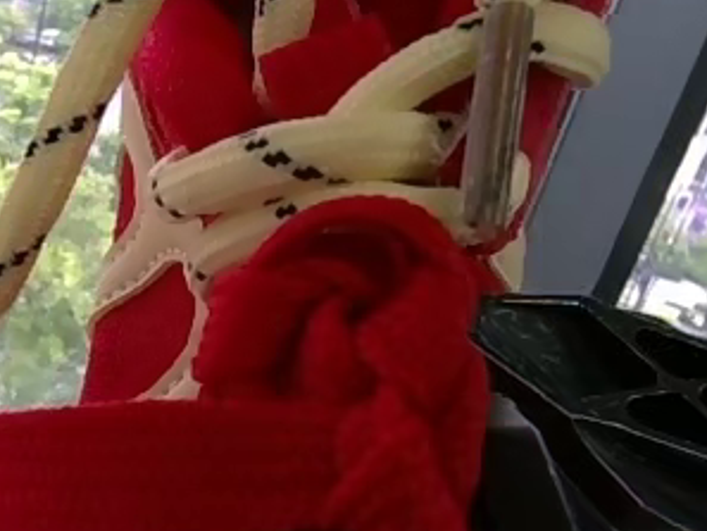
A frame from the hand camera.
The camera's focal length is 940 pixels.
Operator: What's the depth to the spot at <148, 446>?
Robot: 6.1 cm
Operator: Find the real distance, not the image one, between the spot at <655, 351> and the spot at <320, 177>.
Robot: 4.2 cm
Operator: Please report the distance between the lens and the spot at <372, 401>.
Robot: 6.4 cm
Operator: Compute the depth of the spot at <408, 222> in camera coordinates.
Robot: 7.3 cm
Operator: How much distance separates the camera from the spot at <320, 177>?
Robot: 9.3 cm
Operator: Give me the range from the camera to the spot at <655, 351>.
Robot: 10.4 cm
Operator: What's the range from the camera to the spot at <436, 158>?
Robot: 9.2 cm
